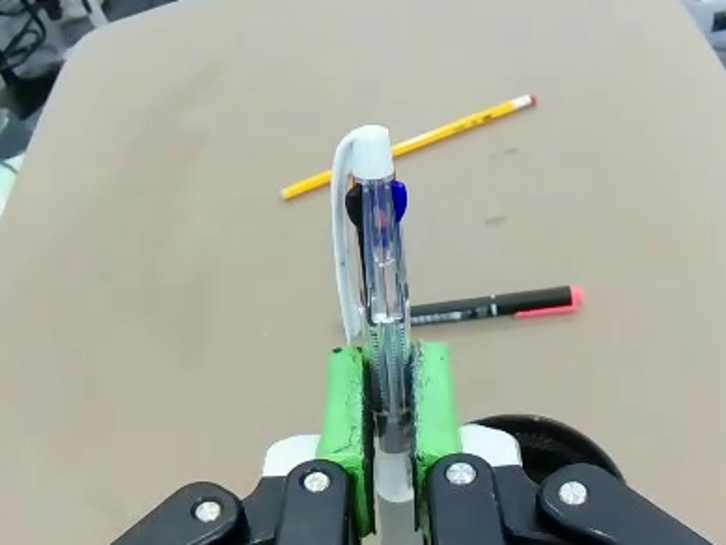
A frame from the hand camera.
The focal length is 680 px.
- What distance separates point 648,267 from the camera in millimetres? Roughly is fine.
- 357 millimeters
- Camera distance of point 489,327 in millimetres? Roughly is fine.
- 362 millimeters
- Say whether point 271,338 sits closer to the lens than point 624,346 does.
- no
- From the camera's point of view, how much farther is point 23,202 than point 282,280 in millimetres? Roughly is fine.
- 120 millimeters
- Report the depth value at point 648,209. Measure in millimetres. Roughly is fine.
- 378 millimeters
- Distance from point 489,327 to point 648,267 in millimetres? Roughly is fine.
- 96 millimeters
- What's the as-the-crow-flies distance from point 23,202 to point 271,338 in millimetres? Roughly is fine.
- 297 millimeters
